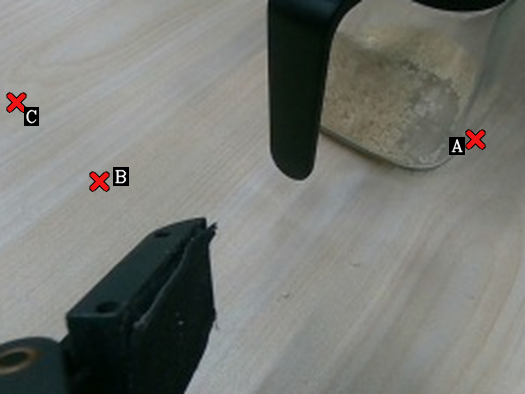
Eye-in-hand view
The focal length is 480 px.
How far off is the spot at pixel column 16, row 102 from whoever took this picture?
Maybe 8.3 inches.
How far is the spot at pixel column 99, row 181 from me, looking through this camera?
Close to 7.1 inches.
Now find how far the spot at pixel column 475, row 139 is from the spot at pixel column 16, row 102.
Somewhere around 7.3 inches.
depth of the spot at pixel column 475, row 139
The depth is 7.1 inches.
